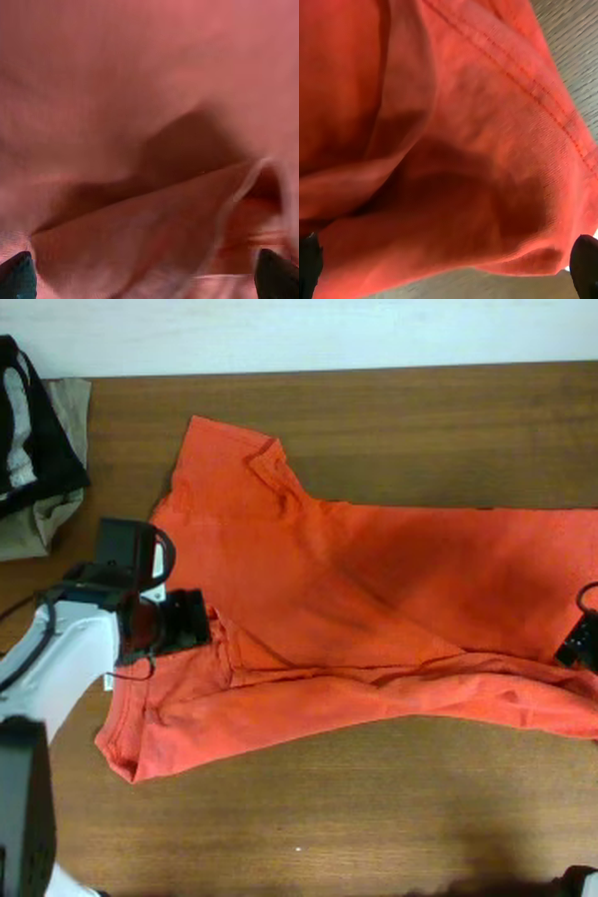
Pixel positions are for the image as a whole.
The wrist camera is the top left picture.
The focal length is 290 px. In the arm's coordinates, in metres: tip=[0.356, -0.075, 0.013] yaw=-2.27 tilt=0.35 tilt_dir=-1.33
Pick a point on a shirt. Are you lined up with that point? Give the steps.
Shirt: at (156, 226)
Spot straight below the gripper: (133, 237)
Offset right in the image ≈ 0.010 m
Offset up in the image ≈ 0.004 m
Image right, in the arm's axes = (cos(yaw), sin(yaw)) = (cos(-2.27), sin(-2.27)) = (-0.644, -0.765)
Image up, in the arm's axes = (-sin(yaw), cos(yaw)) = (0.765, -0.644)
Move = offset right × image right + offset up × image up = 0.010 × (-0.644, -0.765) + 0.004 × (0.765, -0.644) = (-0.003, -0.010) m
New position = tip + move = (0.356, -0.075) + (-0.003, -0.010) = (0.353, -0.085) m
Distance to move = √((-0.003)² + (-0.010)²) = 0.010 m
Lined up (within 0.02 m)? 0.010 < 0.02, so yes
